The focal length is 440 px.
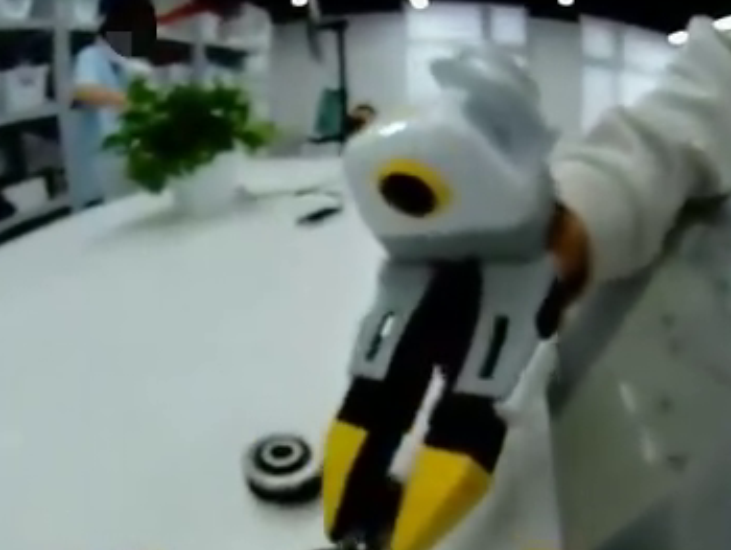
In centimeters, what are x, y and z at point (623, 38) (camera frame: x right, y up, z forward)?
(289.6, 281.2, 390.3)

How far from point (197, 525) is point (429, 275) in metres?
0.165

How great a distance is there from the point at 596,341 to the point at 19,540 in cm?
40.4

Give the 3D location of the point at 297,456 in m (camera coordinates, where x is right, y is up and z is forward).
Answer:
(-0.033, -0.090, 0.205)

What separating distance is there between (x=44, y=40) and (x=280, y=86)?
114.34 inches

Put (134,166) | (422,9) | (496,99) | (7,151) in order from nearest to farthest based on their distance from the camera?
1. (496,99)
2. (134,166)
3. (7,151)
4. (422,9)

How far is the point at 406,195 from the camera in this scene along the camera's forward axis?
16.5 centimetres

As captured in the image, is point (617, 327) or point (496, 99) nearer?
point (496, 99)

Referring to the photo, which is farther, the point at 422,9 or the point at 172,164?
the point at 422,9

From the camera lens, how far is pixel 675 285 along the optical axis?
0.248m

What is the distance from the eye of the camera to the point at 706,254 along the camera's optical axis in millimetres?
230

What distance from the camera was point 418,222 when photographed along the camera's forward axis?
17.3 centimetres

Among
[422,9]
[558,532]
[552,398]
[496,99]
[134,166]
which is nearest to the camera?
[496,99]

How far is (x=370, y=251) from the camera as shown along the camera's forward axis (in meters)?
0.593

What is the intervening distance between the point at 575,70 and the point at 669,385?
16.595 ft

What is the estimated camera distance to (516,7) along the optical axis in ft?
13.592

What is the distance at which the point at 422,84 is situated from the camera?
14.684 feet

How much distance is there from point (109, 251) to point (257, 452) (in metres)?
0.620

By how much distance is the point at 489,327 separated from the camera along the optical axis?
0.538 ft

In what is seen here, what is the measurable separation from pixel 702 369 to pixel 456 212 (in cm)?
18.3

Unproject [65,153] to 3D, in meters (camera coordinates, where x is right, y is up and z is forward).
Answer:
(-1.581, 0.739, 1.956)

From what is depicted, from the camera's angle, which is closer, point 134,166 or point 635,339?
point 635,339

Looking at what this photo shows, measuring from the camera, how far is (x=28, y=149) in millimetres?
2070
